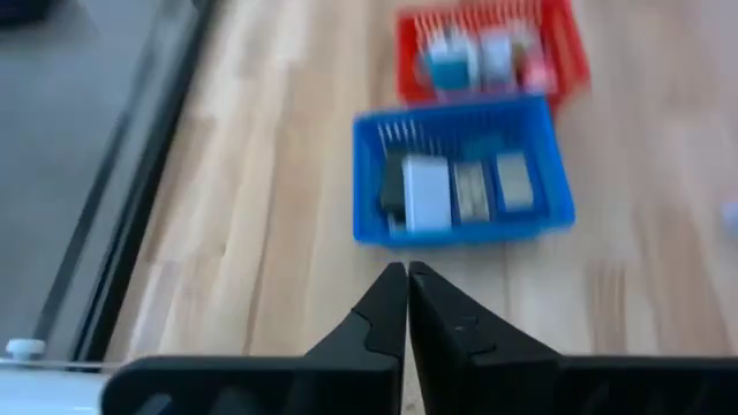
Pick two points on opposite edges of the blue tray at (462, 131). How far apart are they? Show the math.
True size ≈ 15.6 cm
Opposite edges: (354, 186), (561, 162)
Size in pixels = √((561 − 354)² + (186 − 162)²) = 208 px
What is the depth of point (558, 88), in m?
0.321
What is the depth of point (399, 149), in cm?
32.9
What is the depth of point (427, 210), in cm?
28.4
